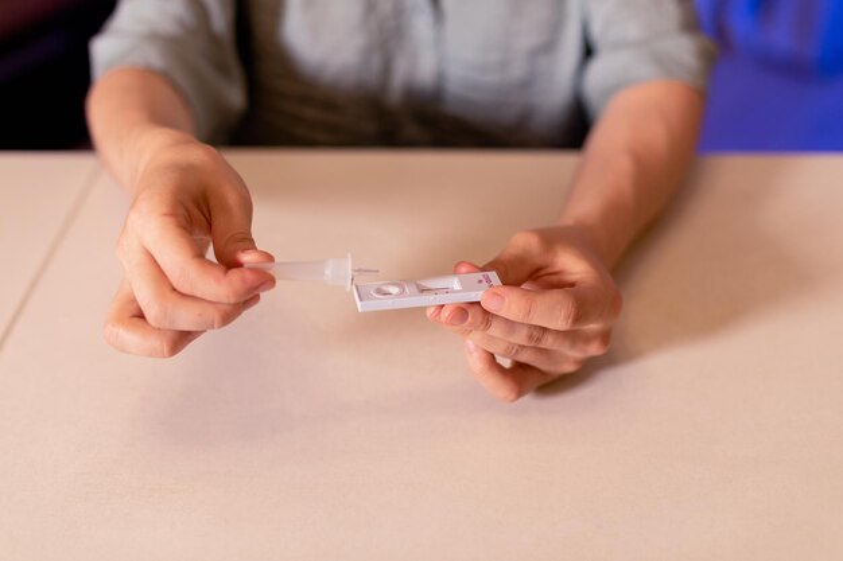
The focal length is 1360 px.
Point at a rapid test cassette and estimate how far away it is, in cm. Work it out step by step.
Location: (423, 291)
Edges: (354, 299), (500, 283)
Span in the image = √((500 - 354)² + (299 - 283)²) = 147 px
True span ≈ 6.6 cm
Distance from the camera = focal length · true span / span in the image = 1360 · 6.6 / 147 = 61.1 cm
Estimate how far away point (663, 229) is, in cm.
79.4
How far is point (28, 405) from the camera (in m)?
0.665
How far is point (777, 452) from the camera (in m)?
0.639
